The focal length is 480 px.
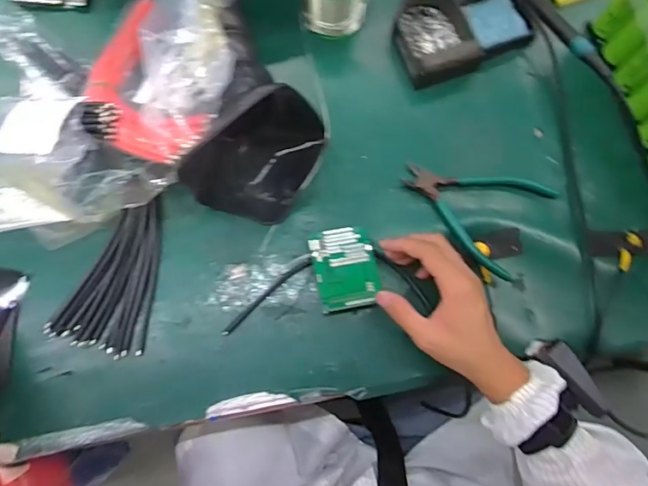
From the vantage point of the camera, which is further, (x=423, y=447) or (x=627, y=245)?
(x=423, y=447)

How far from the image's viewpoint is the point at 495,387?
41.6 centimetres

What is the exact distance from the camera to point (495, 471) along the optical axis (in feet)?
1.905

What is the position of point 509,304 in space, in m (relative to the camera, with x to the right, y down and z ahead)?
(0.185, 0.062, 0.479)

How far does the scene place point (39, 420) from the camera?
0.444 metres

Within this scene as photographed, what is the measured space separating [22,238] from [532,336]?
1.685ft

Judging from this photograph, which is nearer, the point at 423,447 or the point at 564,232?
the point at 564,232

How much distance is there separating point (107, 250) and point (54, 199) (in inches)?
2.67

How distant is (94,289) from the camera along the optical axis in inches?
18.22

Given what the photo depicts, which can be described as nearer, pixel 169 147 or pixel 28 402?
pixel 169 147

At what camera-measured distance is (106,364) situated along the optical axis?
17.82 inches

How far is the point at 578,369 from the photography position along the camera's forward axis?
0.436m

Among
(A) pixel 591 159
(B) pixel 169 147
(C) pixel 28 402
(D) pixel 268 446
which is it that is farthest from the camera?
(D) pixel 268 446

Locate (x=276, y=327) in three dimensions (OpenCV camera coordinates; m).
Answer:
(-0.047, 0.082, 0.469)

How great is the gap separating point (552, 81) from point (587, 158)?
0.093 meters

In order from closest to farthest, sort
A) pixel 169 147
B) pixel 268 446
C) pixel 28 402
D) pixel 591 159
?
pixel 169 147
pixel 28 402
pixel 591 159
pixel 268 446

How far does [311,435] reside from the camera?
610 mm

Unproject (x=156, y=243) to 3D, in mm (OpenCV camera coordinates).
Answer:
(-168, 1, 481)

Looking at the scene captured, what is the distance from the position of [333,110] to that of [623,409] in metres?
1.198

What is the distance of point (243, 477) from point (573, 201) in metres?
0.473

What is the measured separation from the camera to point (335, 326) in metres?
0.475

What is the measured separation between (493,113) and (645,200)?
0.176 meters

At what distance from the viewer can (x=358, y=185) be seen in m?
0.510
